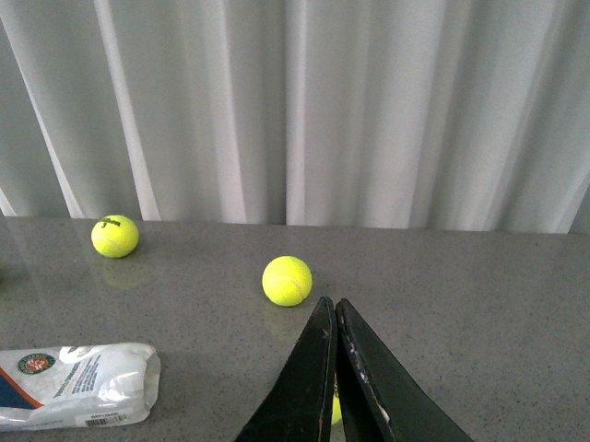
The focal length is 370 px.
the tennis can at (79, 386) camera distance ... 13 inches
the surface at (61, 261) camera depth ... 24 inches
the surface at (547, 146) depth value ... 25 inches
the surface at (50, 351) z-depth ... 15 inches
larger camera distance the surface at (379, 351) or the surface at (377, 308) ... the surface at (377, 308)
